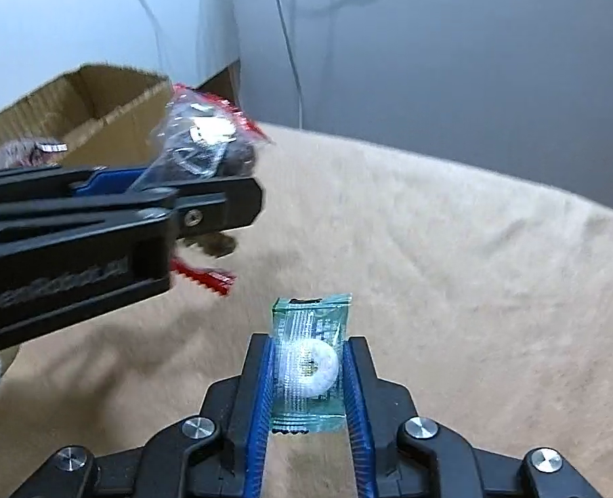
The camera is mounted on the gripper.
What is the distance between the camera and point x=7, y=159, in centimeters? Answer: 20.5 centimeters
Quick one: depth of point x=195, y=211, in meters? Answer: 0.125 meters
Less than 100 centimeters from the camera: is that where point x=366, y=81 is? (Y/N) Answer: Y
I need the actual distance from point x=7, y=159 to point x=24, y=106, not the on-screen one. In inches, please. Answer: 5.5 inches
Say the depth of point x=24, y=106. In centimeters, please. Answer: 30.0 centimeters
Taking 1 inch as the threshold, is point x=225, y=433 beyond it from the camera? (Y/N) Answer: Y
